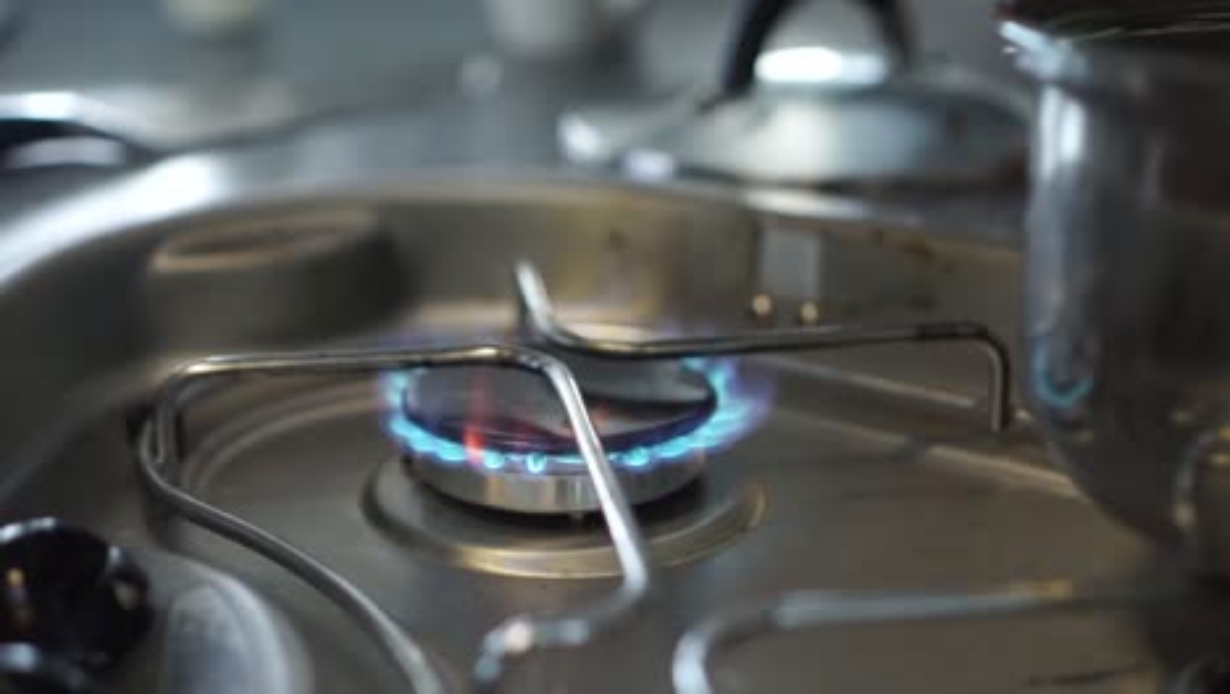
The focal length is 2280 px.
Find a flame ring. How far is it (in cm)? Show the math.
Position in the image: (637, 458)
Edge pixels: (390, 435), (763, 416)
Apparent size = √((763 − 390)² + (435 − 416)²) = 373 px
Actual size ≈ 8.0 cm
Distance from the camera = focal length × actual size / apparent size = 2280 × 8.0 / 373 = 48.9 cm
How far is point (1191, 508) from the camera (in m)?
0.377
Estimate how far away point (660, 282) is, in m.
0.581
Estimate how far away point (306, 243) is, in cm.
57.5
